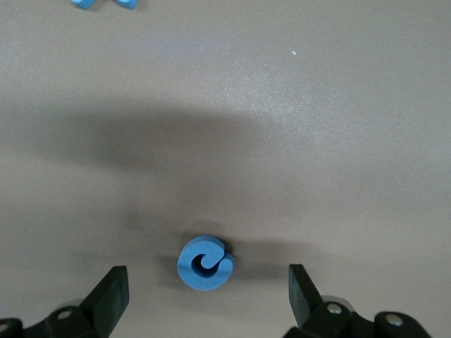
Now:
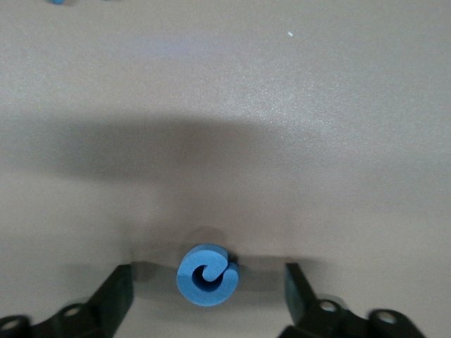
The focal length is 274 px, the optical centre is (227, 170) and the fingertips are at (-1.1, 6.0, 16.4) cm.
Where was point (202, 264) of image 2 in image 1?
[201, 253]
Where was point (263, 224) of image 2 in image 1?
[258, 220]
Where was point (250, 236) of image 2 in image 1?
[246, 230]
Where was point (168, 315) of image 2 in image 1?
[167, 297]
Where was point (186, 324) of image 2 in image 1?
[183, 305]
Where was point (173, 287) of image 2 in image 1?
[173, 272]
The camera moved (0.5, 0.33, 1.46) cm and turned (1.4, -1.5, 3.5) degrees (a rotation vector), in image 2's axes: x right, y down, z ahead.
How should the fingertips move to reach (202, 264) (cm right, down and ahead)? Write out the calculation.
Match in image 1: (201, 253)
Lens distortion: small
Corrected for the turn = (201, 253) rotated by (-1.4, 1.5, -3.5) degrees = (213, 261)
Parallax in x = 213 - 202 = 11 px
Pixels from centre = 213 - 227 = -14 px
Depth = (focal length * move right - pixels from centre * move ahead) / parallax = (274 * 0.5 - (-14) * 1.46) / 11 = (137 - (-20.44)) / 11 = 157.44 / 11 = 14.3 cm
Right of the camera = (x - centre x) * depth / focal length = (202 - 227) * 14.3 / 274 = -1.3 cm
Down from the camera = (y - centre y) * depth / focal length = (264 - 170) * 14.3 / 274 = 4.9 cm
Offset = (right, down, depth) - fingertips = (-1.3, 4.9, 14.3) - (-1.1, 6.0, 16.4) = (-0.2, -1.1, -2.1) cm
Between the fingers? maybe
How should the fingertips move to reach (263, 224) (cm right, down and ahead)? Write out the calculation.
Match in image 1: (258, 220)
Lens distortion: small
Corrected for the turn = (258, 220) rotated by (-1.4, 1.5, -3.5) degrees = (269, 225)
Parallax in x = 269 - 263 = 6 px, too small to triangulate
Estimated depth ~ 14.6 cm
Right of the camera = (x - centre x) * depth / focal length = (263 - 227) * 14.6 / 274 = 1.9 cm
Down from the camera = (y - centre y) * depth / focal length = (224 - 170) * 14.6 / 274 = 2.9 cm
Offset = (right, down, depth) - fingertips = (1.9, 2.9, 14.6) - (-1.1, 6.0, 16.4) = (3.0, -3.1, -1.8) cm
Between the fingers? no
